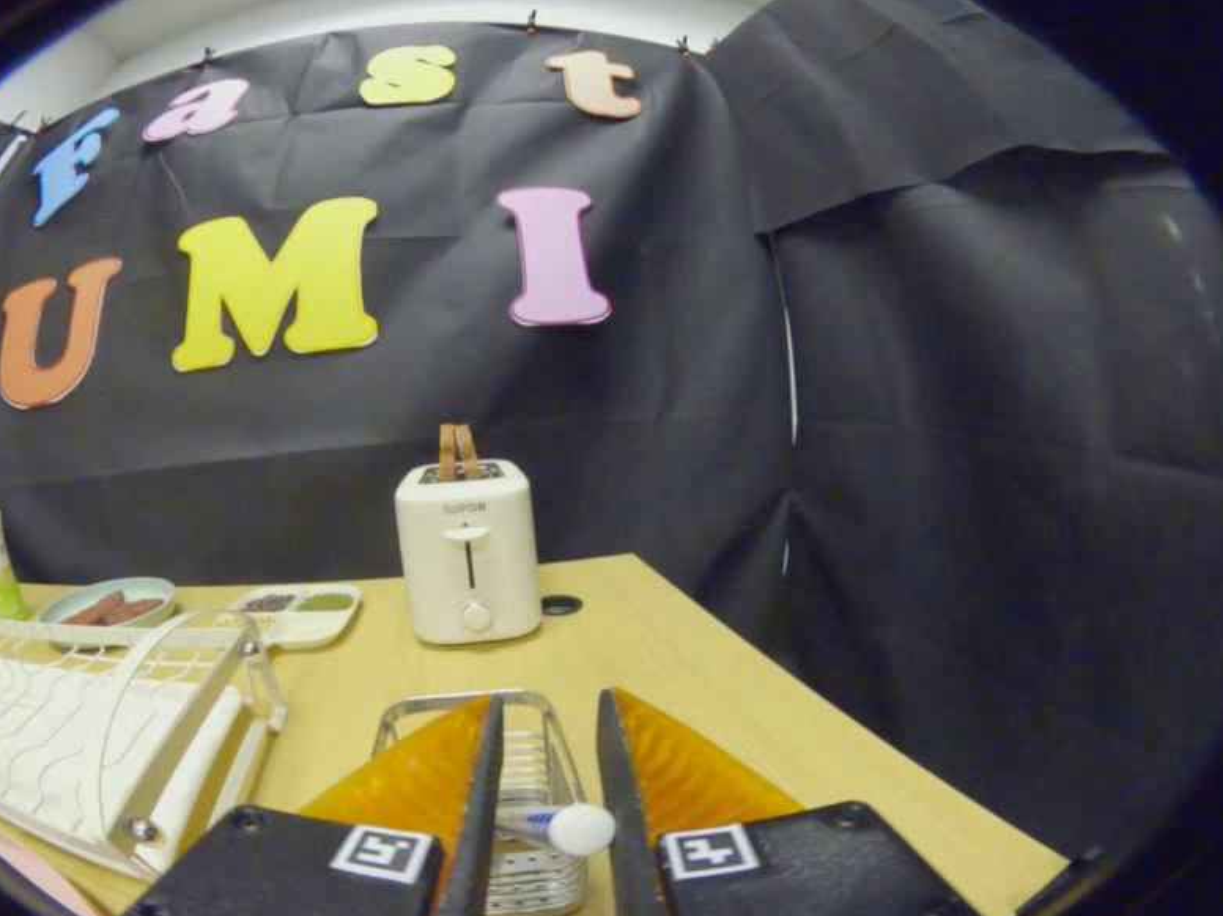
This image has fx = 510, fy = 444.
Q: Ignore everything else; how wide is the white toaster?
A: roughly 12.0 centimetres
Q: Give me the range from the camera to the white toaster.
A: Maybe 42.7 centimetres.
